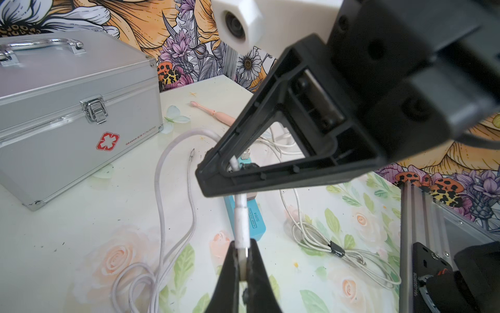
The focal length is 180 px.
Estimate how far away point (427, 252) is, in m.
0.37
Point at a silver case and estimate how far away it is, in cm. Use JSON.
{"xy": [67, 108], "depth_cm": 24.2}
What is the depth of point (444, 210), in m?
0.49
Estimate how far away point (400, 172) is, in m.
0.55
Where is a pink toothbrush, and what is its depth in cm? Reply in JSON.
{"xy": [213, 112], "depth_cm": 51.8}
